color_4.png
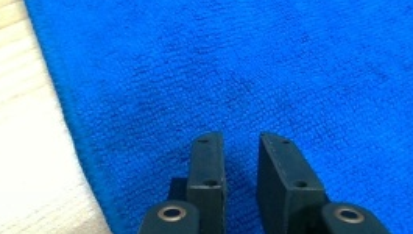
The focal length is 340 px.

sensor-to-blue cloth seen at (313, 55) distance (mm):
172
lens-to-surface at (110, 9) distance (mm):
157
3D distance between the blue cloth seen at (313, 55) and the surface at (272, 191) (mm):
106
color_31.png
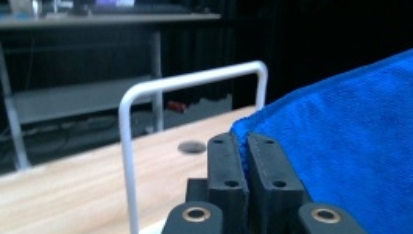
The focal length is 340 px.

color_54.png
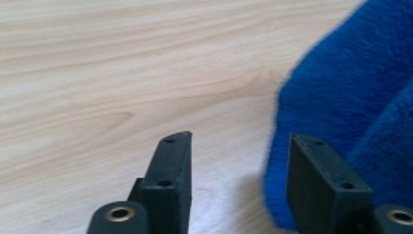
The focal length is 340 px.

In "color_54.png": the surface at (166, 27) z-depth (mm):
259
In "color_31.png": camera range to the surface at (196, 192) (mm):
84
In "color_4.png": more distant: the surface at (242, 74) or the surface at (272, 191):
surface at (242, 74)
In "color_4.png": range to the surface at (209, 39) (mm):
162
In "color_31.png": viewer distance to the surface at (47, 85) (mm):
1933
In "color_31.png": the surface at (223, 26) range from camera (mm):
1425
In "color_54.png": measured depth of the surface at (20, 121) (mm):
182
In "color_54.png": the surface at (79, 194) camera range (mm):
159
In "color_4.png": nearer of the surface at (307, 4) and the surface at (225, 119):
surface at (225, 119)
